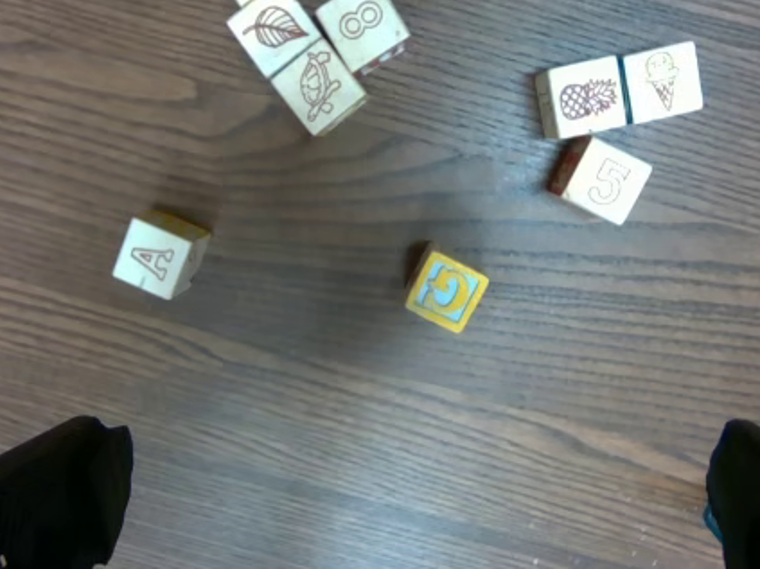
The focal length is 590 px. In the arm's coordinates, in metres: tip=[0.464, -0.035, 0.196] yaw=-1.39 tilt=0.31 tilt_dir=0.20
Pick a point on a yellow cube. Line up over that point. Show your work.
Yellow cube: at (450, 284)
Going straight down, the gripper lands at: (399, 255)
Error right in the image: about 0.023 m
Error up in the image: about -0.008 m
Image right, in the arm's axes = (cos(yaw), sin(yaw)) = (cos(-1.39), sin(-1.39)) = (0.180, -0.984)
Image up, in the arm's axes = (-sin(yaw), cos(yaw)) = (0.984, 0.180)
Move = error right * image right + error up * image up = 0.023 * (0.180, -0.984) + (-0.008) * (0.984, 0.180) = (-0.004, -0.024) m
Target = tip + move = (0.464, -0.035) + (-0.004, -0.024) = (0.460, -0.059) m
Length of the move = sqrt((-0.004)^2 + (-0.024)^2) = 0.024 m
Already lined up (within 0.02 m)? 0.024 >= 0.02, so no
